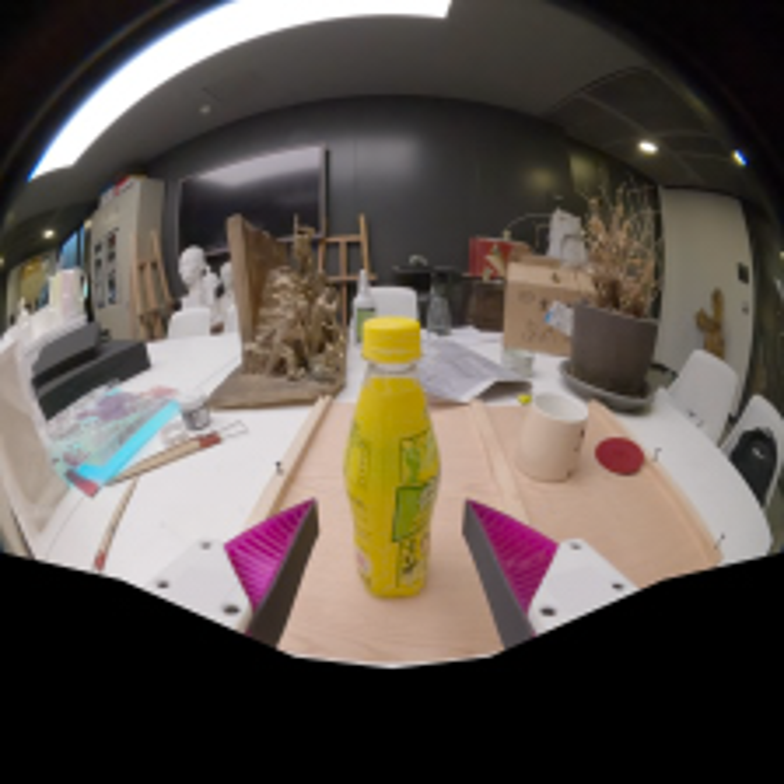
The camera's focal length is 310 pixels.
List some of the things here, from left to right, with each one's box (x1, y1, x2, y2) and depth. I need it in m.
- wooden easel: [133, 231, 175, 340], 2.006 m
- white chair: [168, 308, 210, 340], 1.594 m
- white plaster bust: [178, 245, 210, 308], 1.949 m
- small glass jar: [178, 392, 210, 430], 0.462 m
- brown driftwood sculpture: [210, 217, 346, 410], 0.599 m
- wooden drawing board: [276, 402, 718, 665], 0.193 m
- wooden easel: [318, 214, 374, 326], 2.352 m
- yellow plastic bottle: [343, 318, 441, 598], 0.163 m
- white chair: [371, 287, 420, 322], 1.835 m
- cardboard box: [504, 256, 595, 357], 0.813 m
- white mug: [514, 392, 588, 483], 0.334 m
- potted dried plant: [570, 186, 662, 396], 0.497 m
- red round coaster: [595, 438, 644, 476], 0.372 m

